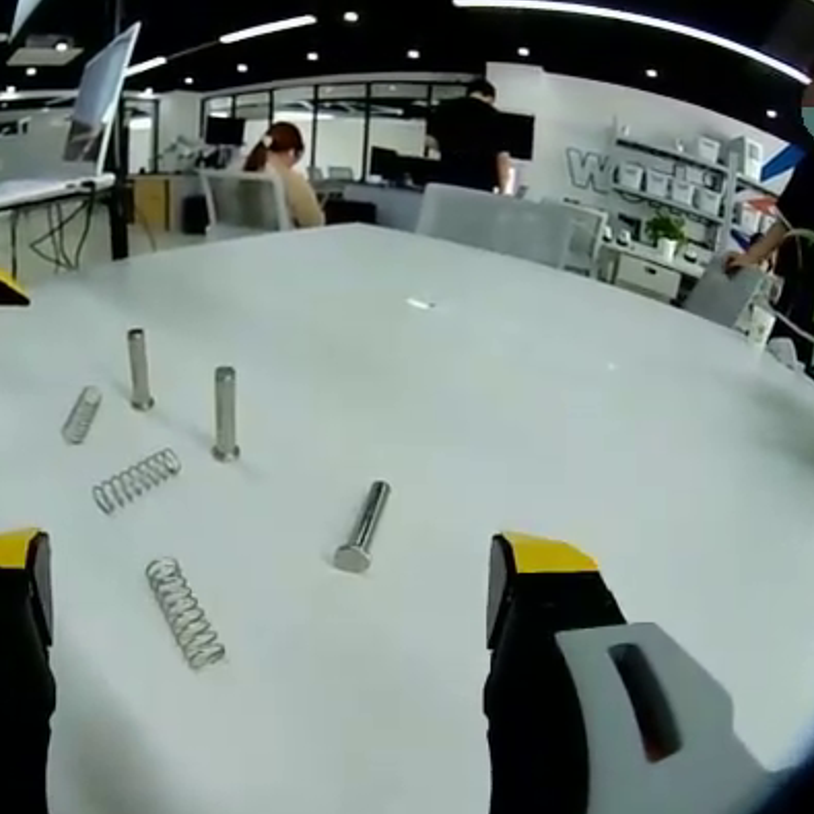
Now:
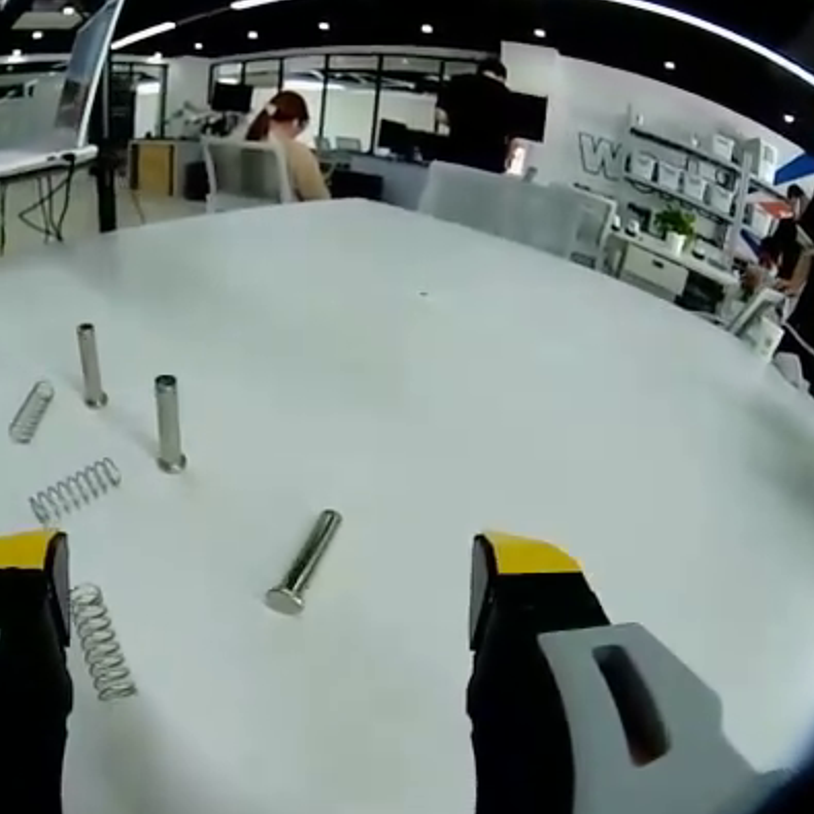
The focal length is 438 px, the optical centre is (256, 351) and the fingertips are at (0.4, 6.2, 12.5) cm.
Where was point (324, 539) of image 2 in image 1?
[378, 505]
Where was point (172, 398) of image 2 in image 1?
[230, 389]
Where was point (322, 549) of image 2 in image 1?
[377, 514]
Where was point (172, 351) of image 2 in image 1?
[208, 360]
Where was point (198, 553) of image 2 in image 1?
[264, 526]
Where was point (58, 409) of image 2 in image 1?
[107, 412]
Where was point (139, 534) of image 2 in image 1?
[205, 514]
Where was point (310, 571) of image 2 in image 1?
[371, 533]
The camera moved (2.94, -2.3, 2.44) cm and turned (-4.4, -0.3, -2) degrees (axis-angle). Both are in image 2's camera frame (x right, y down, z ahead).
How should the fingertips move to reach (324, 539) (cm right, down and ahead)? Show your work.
In image 1: (378, 505)
Lens distortion: small
Corrected for the turn = (378, 505) rotated by (4.4, 0.3, 2) degrees = (373, 472)
Shift in y = 472 - 539 = -67 px
Pixels from centre = 472 - 351 = 121 px
Depth = (focal length * move down - pixels from centre * move ahead) / shift = (438 * (-2.3) - 121 * 2.44) / (-67) = (-1007.4 - 295.24) / (-67) = -1302.64 / (-67) = 19.4 cm
Right of the camera ≈ 3.3 cm
Down from the camera ≈ 9.0 cm
Offset = (right, down, depth) - fingertips = (3.3, 9.0, 19.4) - (0.4, 6.2, 12.5) = (2.9, 2.8, 6.9) cm
Between the fingers? no
